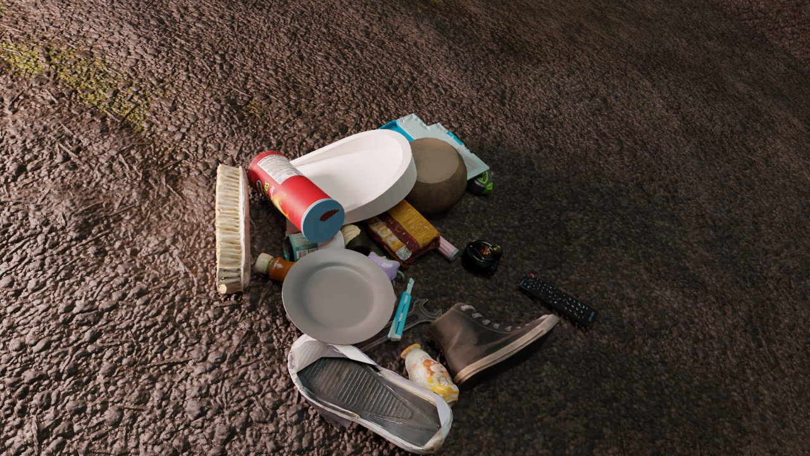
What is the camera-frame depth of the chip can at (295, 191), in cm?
103.7
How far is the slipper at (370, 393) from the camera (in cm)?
85.5
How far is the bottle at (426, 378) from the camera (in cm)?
90.1
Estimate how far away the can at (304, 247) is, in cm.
102.7
